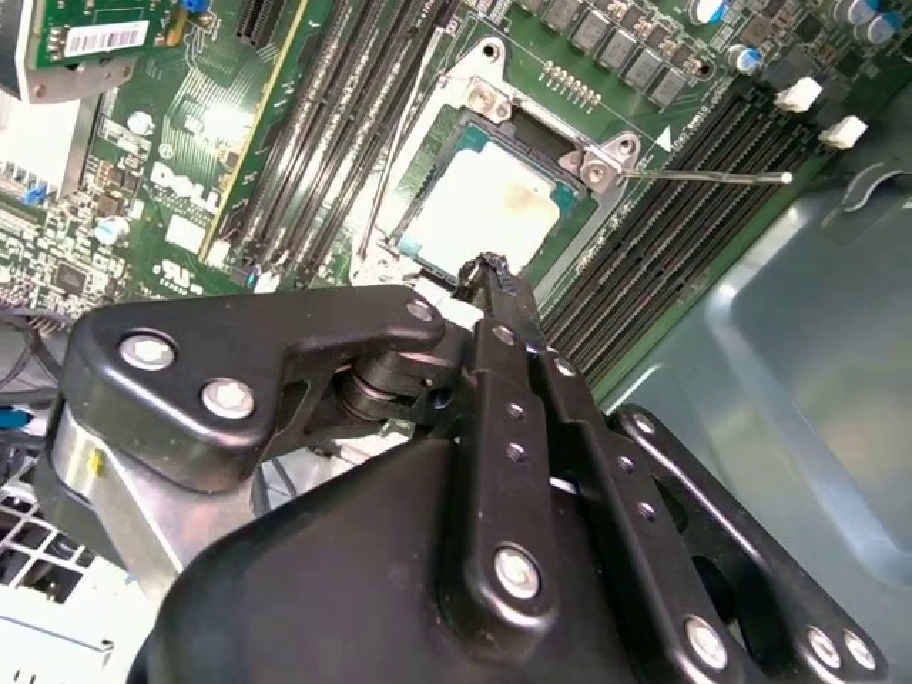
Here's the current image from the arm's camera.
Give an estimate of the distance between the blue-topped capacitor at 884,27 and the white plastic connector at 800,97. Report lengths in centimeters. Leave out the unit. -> 3.2
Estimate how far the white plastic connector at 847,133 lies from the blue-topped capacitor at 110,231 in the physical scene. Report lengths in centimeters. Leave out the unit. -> 25.6
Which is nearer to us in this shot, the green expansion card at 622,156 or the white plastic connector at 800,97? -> white plastic connector
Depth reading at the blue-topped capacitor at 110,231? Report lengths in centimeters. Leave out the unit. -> 21.2
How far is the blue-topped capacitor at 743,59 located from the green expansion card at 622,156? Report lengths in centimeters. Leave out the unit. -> 4.5
